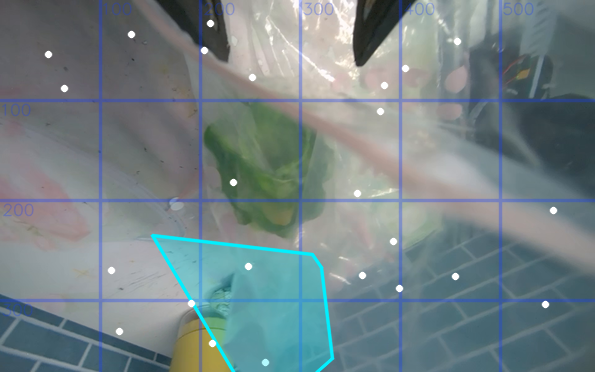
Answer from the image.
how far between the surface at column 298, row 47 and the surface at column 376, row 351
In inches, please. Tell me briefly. About 20.7in, straight-line.
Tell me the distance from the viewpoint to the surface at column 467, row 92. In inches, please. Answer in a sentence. The depth is 11.3in.
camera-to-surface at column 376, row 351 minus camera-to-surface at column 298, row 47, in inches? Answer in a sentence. Depth difference is 7.7in.
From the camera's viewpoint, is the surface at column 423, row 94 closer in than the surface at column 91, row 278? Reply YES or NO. YES
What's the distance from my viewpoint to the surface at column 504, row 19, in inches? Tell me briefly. 10.0in from the camera.
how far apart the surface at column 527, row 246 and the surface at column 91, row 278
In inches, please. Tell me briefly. Straight line: 32.2in.
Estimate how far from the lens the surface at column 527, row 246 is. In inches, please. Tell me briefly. Maybe 17.0in.
